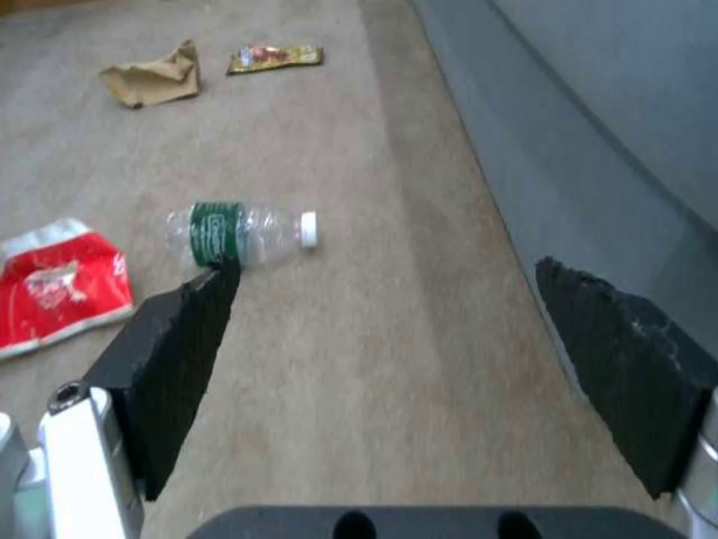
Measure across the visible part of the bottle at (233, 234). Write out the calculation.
Real size ~ 17.4 cm
Edge pixels: (167, 234), (316, 234)
Apparent size = 316 - 167 = 149 px
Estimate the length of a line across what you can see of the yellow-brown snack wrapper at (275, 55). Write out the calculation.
Real size ~ 20.3 cm
Edge pixels: (230, 61), (322, 50)
Apparent size = sqrt((322 - 230)**2 + (61 - 50)**2) = 93 px
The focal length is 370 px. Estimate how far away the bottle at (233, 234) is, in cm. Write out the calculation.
Depth = focal length * real size / apparent size = 370 * 17.4 / 149 = 43.2 cm
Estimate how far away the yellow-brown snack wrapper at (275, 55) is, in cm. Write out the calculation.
Depth = focal length * real size / apparent size = 370 * 20.3 / 93 = 80.8 cm
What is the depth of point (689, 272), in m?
0.206
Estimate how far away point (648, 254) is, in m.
0.234
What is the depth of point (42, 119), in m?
0.734
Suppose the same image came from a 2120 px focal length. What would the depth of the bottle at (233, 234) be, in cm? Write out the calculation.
Depth = focal length * real size / apparent size = 2120 * 17.4 / 149 = 247.6 cm
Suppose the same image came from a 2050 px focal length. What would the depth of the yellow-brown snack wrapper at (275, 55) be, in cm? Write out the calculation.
Depth = focal length * real size / apparent size = 2050 * 20.3 / 93 = 447.5 cm
